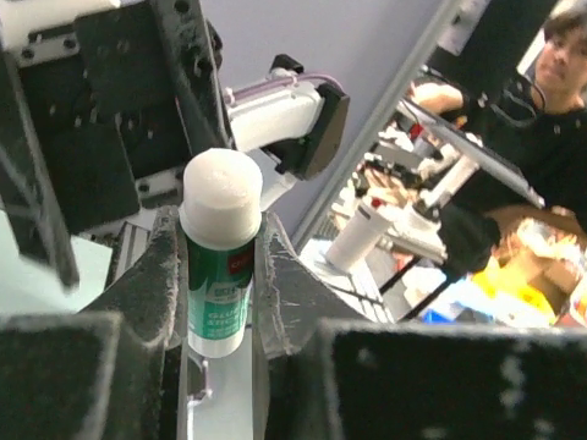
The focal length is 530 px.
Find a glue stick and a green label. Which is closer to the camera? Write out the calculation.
Glue stick: at (221, 171), depth ≈ 12.2 cm
Green label: at (218, 267), depth ≈ 10.1 cm
Comparison: 10.1 < 12.2
Answer: green label
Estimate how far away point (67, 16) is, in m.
0.257
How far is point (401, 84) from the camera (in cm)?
85.7
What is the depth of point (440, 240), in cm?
149.6
